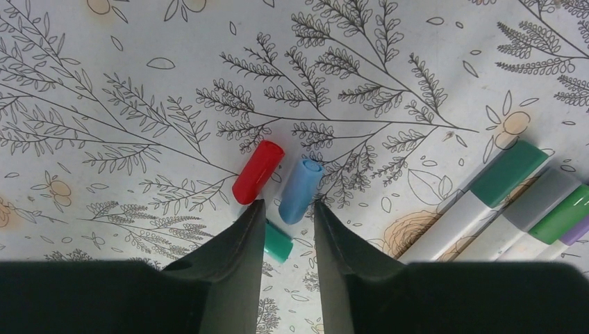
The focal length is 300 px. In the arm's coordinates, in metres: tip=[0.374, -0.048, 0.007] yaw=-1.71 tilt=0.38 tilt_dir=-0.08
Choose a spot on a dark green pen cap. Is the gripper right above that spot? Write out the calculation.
Dark green pen cap: pixel (278, 243)
Where the gripper would land: (291, 207)
Offset right in the picture ≈ -0.006 m
Offset up in the picture ≈ -0.019 m
Picture right, in the arm's axes = (cos(yaw), sin(yaw)) = (cos(-1.71), sin(-1.71)) = (-0.139, -0.990)
Picture up, in the arm's axes = (-sin(yaw), cos(yaw)) = (0.990, -0.139)
Move = offset right × picture right + offset up × picture up = -0.006 × (-0.139, -0.990) + (-0.019) × (0.990, -0.139) = (-0.018, 0.009) m
New position = tip + move = (0.374, -0.048) + (-0.018, 0.009) = (0.356, -0.039) m
Length of the move = √((-0.018)² + 0.009²) = 0.02012 m
Lined up (within 0.02 m)? 0.02012 ≥ 0.02, so no
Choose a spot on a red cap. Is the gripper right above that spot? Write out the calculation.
Red cap: pixel (269, 153)
Where the gripper would land: (291, 207)
Offset right in the picture ≈ -0.010 m
Offset up in the picture ≈ 0.032 m
Picture right, in the arm's axes = (cos(yaw), sin(yaw)) = (cos(-1.71), sin(-1.71)) = (-0.139, -0.990)
Picture up, in the arm's axes = (-sin(yaw), cos(yaw)) = (0.990, -0.139)
Move = offset right × picture right + offset up × picture up = -0.010 × (-0.139, -0.990) + 0.032 × (0.990, -0.139) = (0.033, 0.005) m
New position = tip + move = (0.374, -0.048) + (0.033, 0.005) = (0.407, -0.043) m
Length of the move = √(0.033² + 0.005²) = 0.033 m
Lined up (within 0.02 m)? 0.033 ≥ 0.02, so no
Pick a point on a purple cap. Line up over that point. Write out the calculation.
Purple cap: pixel (575, 233)
Where the gripper would land: (291, 207)
Offset right in the picture ≈ 0.132 m
Offset up in the picture ≈ -0.003 m
Picture right, in the arm's axes = (cos(yaw), sin(yaw)) = (cos(-1.71), sin(-1.71)) = (-0.139, -0.990)
Picture up, in the arm's axes = (-sin(yaw), cos(yaw)) = (0.990, -0.139)
Move = offset right × picture right + offset up × picture up = 0.132 × (-0.139, -0.990) + (-0.003) × (0.990, -0.139) = (-0.021, -0.130) m
New position = tip + move = (0.374, -0.048) + (-0.021, -0.130) = (0.353, -0.178) m
Length of the move = √((-0.021)² + (-0.130)²) = 0.132 m
Lined up to begin with (within 0.02 m)? 0.132 ≥ 0.02, so no
